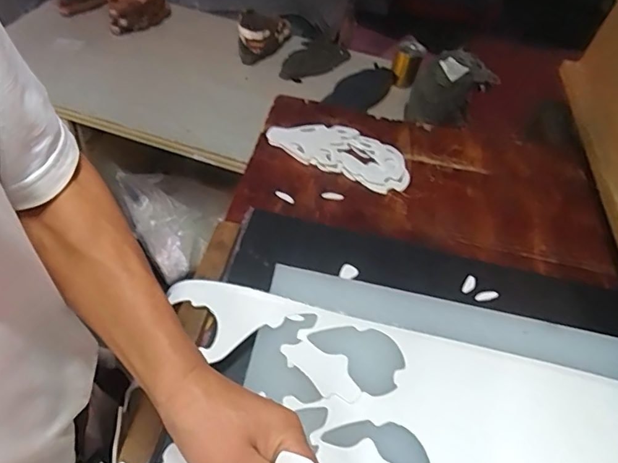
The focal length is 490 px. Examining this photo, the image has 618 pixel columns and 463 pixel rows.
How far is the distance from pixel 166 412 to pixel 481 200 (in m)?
0.63

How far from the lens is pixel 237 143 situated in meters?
1.02

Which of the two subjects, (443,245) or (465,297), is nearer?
(465,297)

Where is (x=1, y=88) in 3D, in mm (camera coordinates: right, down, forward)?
(-199, -93, 303)

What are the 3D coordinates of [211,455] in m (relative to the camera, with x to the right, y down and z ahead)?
(-0.063, 0.143, 0.309)

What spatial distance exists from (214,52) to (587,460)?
48.05 inches

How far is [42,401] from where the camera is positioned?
1.103 feet

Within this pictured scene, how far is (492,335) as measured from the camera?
598mm

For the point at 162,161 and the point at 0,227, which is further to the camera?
the point at 162,161

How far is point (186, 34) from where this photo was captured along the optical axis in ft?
4.52

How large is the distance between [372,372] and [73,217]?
0.35 m

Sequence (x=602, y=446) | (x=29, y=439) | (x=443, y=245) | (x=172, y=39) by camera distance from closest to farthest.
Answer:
1. (x=29, y=439)
2. (x=602, y=446)
3. (x=443, y=245)
4. (x=172, y=39)

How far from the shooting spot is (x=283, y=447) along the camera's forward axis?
1.057 feet

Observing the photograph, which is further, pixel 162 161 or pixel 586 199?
pixel 162 161

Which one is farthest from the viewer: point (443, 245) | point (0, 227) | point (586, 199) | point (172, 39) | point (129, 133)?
point (172, 39)

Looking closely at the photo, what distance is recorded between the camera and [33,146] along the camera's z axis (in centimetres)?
32.9

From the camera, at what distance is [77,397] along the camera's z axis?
0.40 m

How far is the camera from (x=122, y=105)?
1.10 m

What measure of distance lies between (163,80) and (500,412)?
3.471ft

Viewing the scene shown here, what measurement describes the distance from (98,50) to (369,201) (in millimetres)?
911

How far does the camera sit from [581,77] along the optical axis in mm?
938

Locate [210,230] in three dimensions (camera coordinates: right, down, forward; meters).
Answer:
(-0.280, -0.004, 1.356)

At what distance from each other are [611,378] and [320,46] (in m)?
1.11
